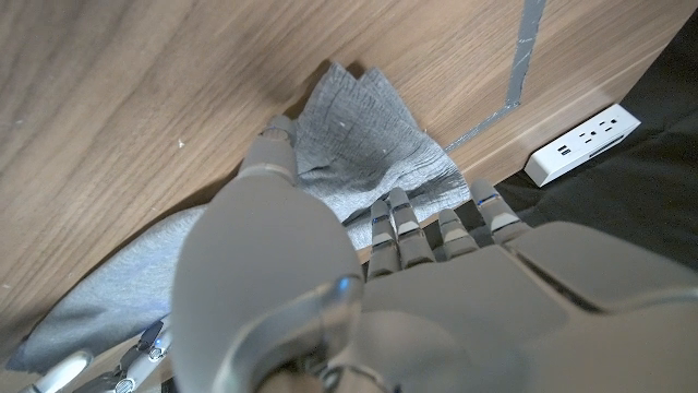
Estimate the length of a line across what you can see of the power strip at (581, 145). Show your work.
Actual size ≈ 5.7 cm
Edges: (571, 129), (589, 158)
Apparent size = √((589 - 571)² + (158 - 129)²) = 34 px
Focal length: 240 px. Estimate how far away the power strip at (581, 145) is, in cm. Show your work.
Depth = focal length × actual size / apparent size = 240 × 5.7 / 34 = 40.2 cm
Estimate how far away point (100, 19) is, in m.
0.097
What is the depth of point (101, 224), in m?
0.182
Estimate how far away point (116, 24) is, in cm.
10.0
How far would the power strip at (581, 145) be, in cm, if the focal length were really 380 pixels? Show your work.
Depth = focal length × actual size / apparent size = 380 × 5.7 / 34 = 63.7 cm
